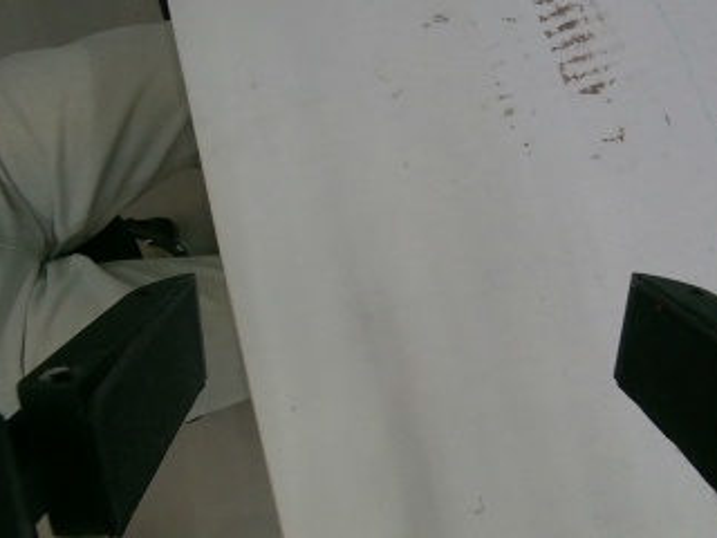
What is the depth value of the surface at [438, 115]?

29.1 centimetres

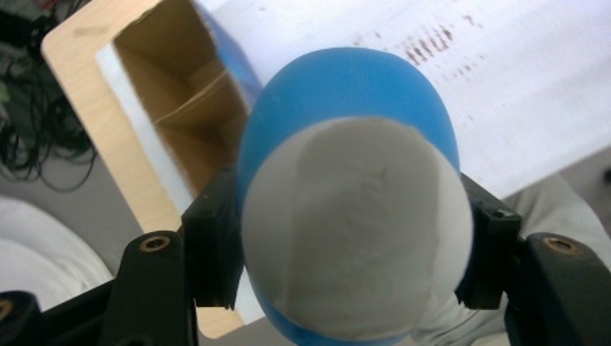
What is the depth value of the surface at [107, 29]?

50.7 centimetres

